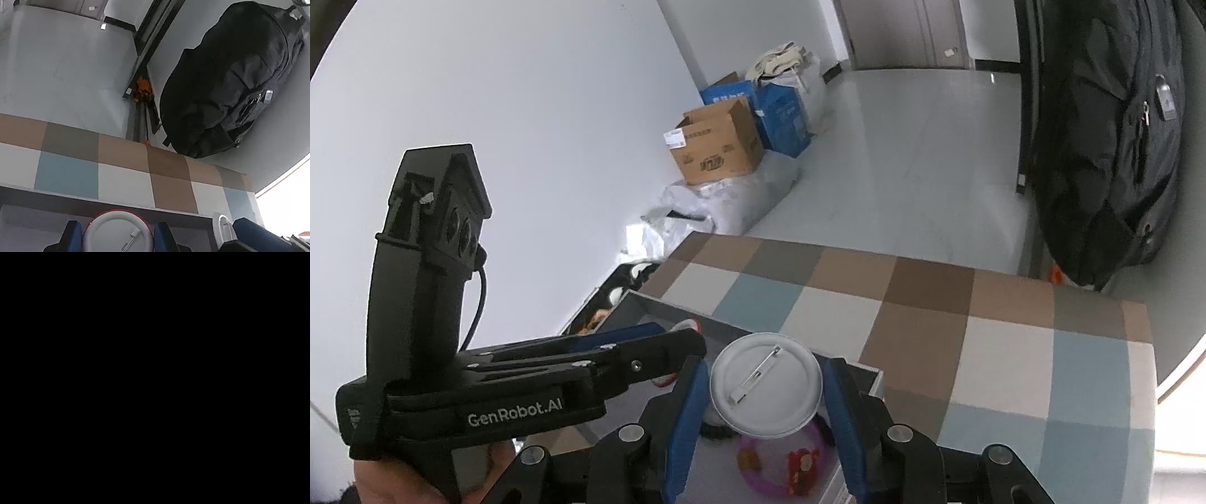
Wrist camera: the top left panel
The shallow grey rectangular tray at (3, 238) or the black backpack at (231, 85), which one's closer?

The shallow grey rectangular tray

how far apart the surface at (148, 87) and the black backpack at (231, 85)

796 mm

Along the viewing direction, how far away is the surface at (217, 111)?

467 mm

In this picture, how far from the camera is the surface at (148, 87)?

1192 mm

